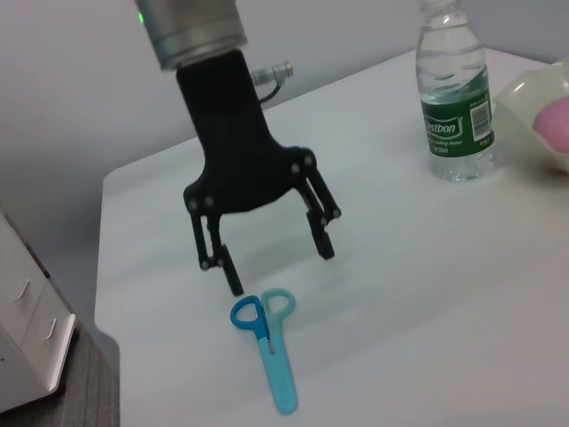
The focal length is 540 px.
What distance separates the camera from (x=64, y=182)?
88.1cm

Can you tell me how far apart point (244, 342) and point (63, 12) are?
595 mm

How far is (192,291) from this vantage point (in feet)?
1.645

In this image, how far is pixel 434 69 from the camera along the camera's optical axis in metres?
0.468

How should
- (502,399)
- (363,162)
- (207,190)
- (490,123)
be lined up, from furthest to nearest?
(363,162) > (490,123) > (207,190) > (502,399)

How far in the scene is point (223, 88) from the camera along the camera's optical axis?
334 mm

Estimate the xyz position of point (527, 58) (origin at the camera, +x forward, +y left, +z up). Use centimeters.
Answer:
(73.7, -32.1, 21.2)

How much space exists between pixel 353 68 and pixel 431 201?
47.7cm

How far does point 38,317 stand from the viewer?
166.7cm

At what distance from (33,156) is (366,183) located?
1.830 feet

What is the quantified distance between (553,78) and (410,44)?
407 millimetres

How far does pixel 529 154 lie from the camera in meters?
0.513

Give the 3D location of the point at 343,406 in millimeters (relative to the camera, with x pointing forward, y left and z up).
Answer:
(342, -34, -121)

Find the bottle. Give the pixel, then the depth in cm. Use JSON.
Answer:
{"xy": [455, 107], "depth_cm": 47.5}

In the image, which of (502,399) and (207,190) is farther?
(207,190)

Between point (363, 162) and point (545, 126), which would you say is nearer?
point (545, 126)

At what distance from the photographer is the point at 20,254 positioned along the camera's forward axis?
5.517ft

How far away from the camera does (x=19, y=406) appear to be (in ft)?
5.321
